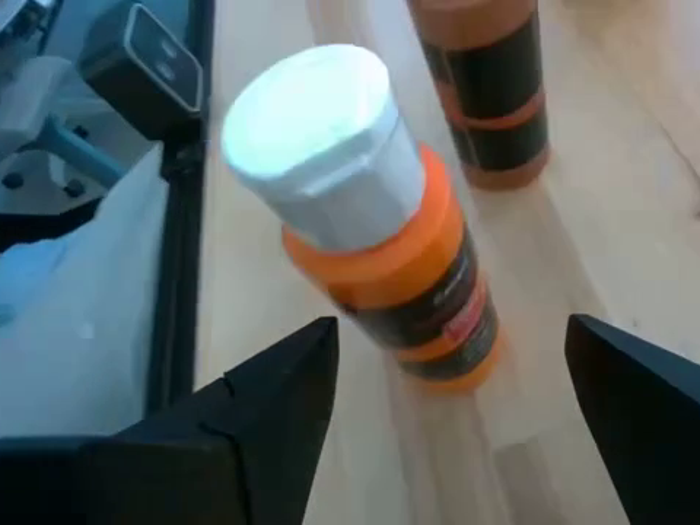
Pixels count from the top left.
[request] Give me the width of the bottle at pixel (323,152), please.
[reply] 0.031 meters
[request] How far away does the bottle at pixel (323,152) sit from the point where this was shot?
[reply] 0.063 meters
